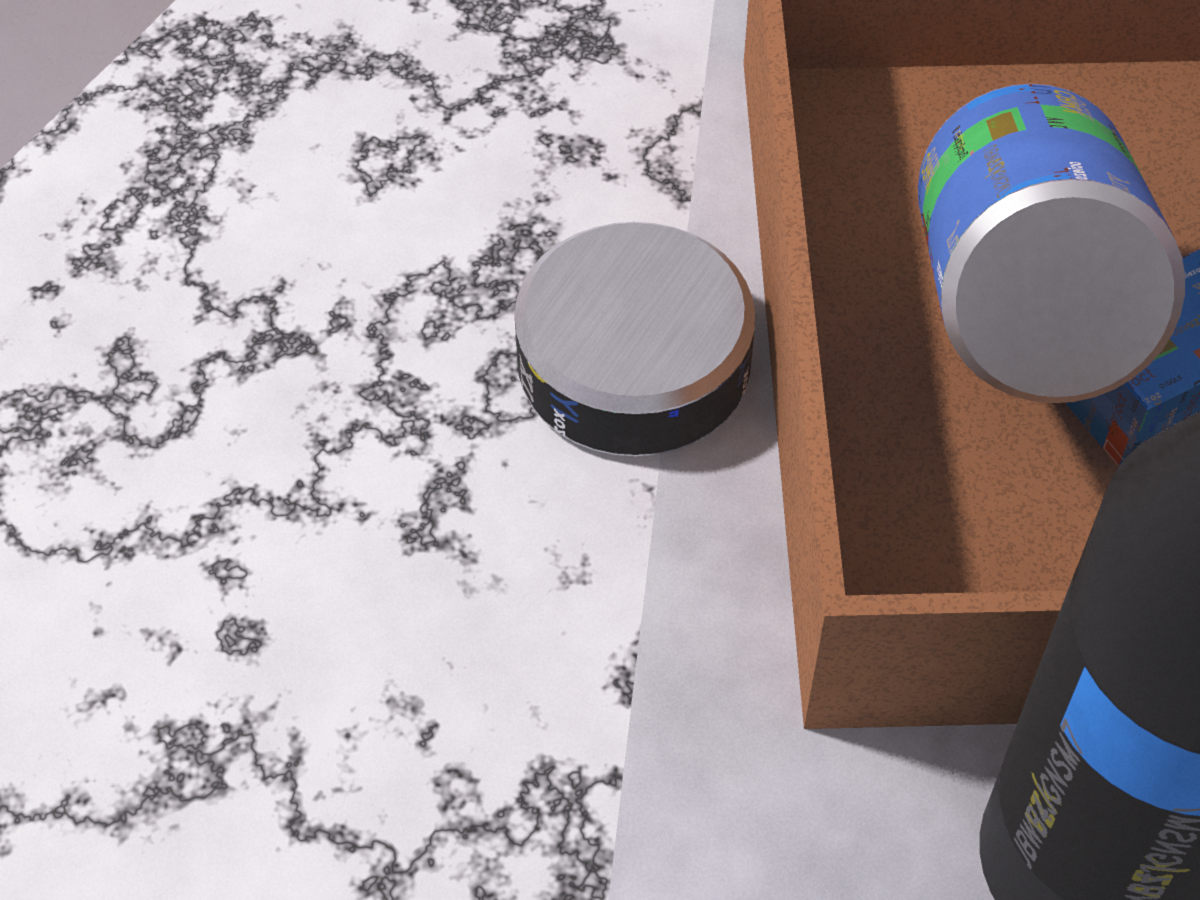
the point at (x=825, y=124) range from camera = 80 cm
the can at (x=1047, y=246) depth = 61 cm
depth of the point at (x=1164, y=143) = 79 cm
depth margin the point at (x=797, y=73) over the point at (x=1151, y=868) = 27 cm
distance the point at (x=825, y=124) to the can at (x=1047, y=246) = 21 cm
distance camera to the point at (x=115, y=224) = 78 cm
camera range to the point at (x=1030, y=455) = 71 cm
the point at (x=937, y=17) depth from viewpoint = 80 cm
